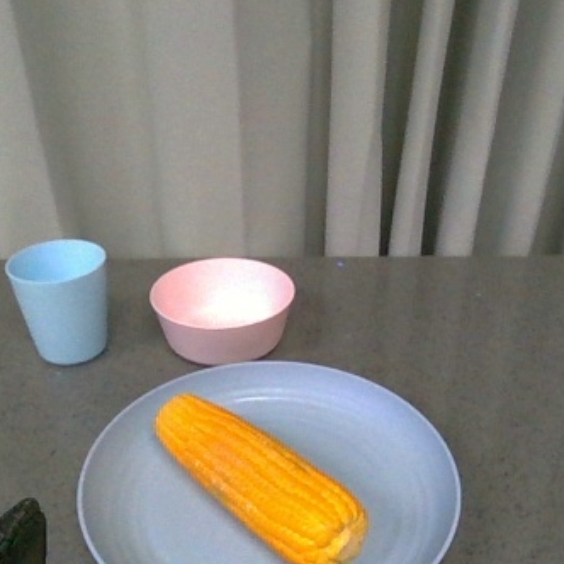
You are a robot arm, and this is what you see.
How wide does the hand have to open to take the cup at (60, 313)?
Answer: 6.6 centimetres
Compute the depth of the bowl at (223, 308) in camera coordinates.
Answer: 60.6 centimetres
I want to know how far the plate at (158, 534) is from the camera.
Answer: 38.7 centimetres
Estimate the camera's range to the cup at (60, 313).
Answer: 51.2 centimetres
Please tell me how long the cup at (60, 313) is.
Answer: 10.2 centimetres
